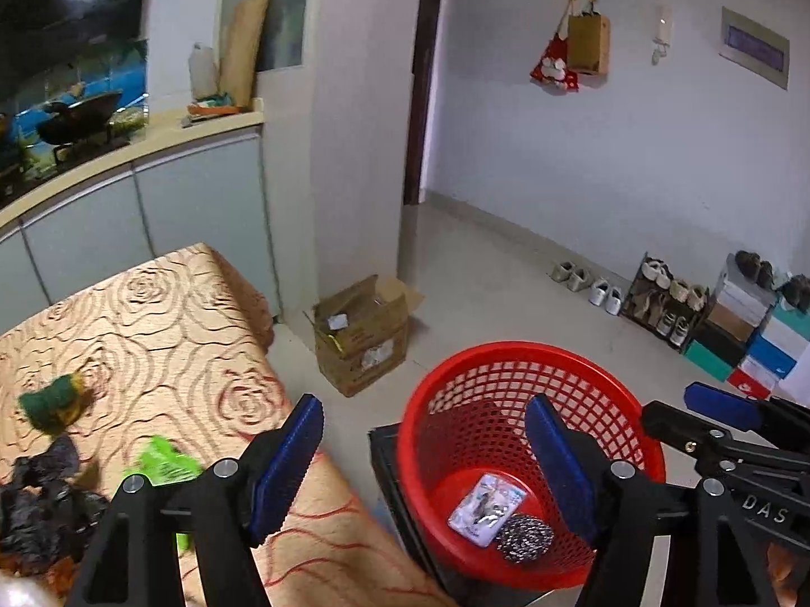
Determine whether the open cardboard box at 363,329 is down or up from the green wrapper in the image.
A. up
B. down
A
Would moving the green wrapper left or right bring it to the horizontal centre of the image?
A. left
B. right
B
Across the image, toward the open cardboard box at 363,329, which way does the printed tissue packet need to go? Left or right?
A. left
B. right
A
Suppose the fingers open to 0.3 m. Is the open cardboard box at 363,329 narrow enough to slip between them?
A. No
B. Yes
A
